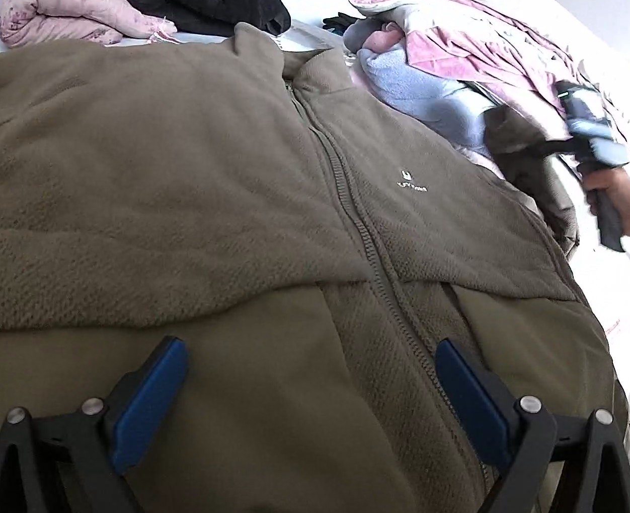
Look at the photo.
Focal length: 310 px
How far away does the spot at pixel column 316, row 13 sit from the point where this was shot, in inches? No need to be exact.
60
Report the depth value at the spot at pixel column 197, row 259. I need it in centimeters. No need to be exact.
13
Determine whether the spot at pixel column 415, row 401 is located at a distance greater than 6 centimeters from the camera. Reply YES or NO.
YES
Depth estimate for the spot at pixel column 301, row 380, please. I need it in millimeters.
111
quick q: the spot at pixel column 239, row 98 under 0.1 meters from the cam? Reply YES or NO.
NO
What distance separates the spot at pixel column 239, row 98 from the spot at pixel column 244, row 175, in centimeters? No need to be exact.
11
